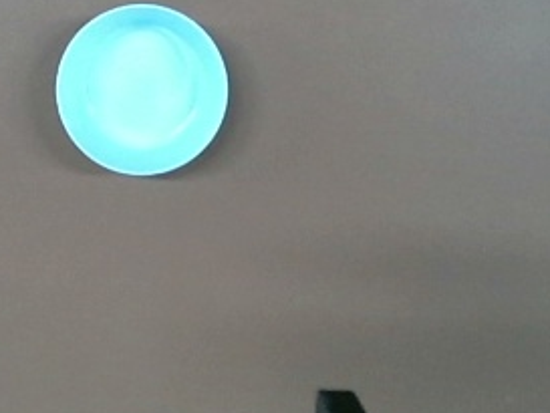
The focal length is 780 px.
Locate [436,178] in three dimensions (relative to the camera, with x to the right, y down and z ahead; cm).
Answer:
(11.9, -2.3, 62.0)

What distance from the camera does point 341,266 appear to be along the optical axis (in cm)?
62.3

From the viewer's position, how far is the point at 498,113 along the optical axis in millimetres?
617

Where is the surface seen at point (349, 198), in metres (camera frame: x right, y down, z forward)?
(0.054, -0.007, 0.614)

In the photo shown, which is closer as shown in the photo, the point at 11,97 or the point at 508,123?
the point at 11,97

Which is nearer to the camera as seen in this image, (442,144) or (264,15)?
(264,15)

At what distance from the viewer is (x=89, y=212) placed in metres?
0.586

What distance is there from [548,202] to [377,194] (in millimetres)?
131

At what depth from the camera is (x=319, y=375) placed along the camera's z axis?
63.7 centimetres

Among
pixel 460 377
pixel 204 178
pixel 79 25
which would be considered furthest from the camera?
pixel 460 377

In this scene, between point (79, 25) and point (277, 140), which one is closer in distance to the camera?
point (79, 25)

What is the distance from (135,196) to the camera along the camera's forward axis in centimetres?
58.9

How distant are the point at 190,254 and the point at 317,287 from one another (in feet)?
0.331

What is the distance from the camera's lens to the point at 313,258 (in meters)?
0.618

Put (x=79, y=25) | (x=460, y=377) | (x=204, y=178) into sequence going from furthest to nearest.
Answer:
(x=460, y=377) > (x=204, y=178) > (x=79, y=25)

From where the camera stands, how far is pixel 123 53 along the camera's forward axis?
1.846 ft

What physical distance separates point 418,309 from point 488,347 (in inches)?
2.50

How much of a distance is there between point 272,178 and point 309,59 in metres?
0.094

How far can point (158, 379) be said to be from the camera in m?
0.619

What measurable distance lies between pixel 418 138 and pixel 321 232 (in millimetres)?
102

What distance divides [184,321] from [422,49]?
274mm

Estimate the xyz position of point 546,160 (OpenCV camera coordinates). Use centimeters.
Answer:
(20.2, -3.7, 63.0)

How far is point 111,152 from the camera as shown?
56.2cm
